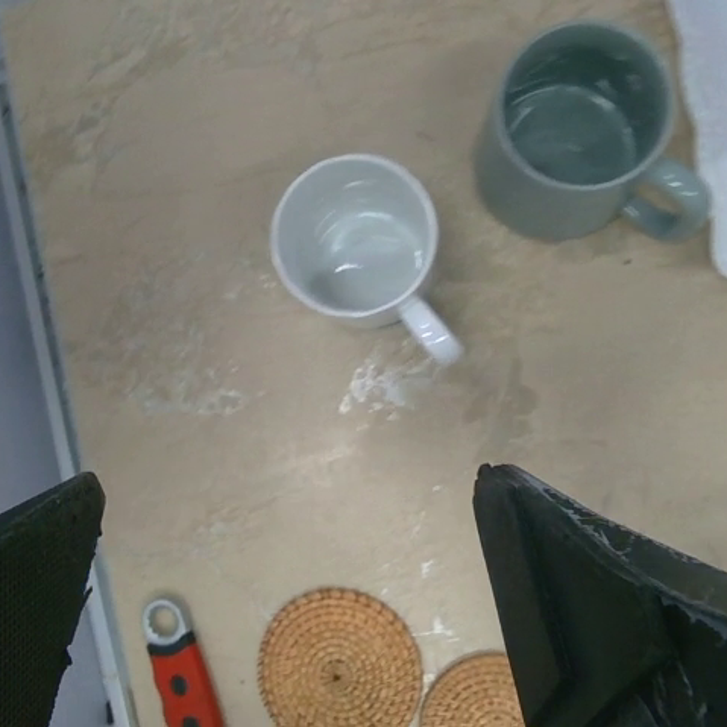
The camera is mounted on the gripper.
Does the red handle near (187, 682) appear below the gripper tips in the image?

yes

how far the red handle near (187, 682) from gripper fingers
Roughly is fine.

34 centimeters

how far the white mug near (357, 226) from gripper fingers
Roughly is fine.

30 centimeters

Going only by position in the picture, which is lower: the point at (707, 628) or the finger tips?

the point at (707, 628)

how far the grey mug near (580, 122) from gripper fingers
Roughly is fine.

35 centimeters

